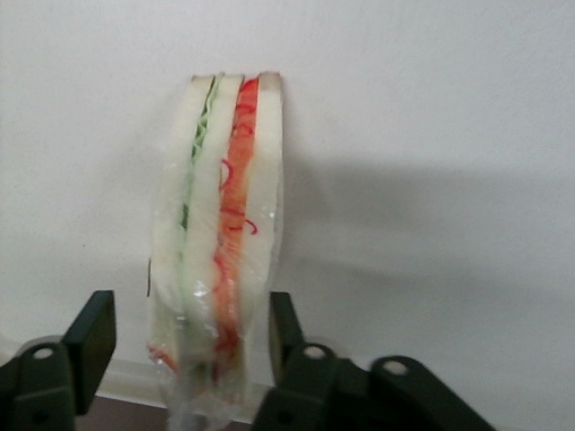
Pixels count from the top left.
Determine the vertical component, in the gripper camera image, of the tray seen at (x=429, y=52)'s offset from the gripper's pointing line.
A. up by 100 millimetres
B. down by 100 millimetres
A.
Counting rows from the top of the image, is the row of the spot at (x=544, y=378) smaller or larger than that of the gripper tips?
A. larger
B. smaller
A.
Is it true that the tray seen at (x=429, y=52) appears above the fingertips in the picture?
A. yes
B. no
A.
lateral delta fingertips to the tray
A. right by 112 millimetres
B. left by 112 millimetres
A.
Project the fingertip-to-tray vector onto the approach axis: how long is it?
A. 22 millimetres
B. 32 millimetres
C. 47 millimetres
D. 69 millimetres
D.
